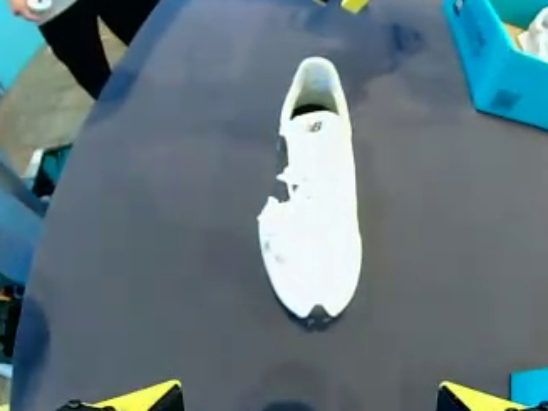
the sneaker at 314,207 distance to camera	336 millimetres.
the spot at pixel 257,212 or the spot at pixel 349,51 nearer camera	The spot at pixel 257,212.
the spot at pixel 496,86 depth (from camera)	443 millimetres.
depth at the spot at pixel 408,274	382 millimetres.
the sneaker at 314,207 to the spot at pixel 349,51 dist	373 millimetres.
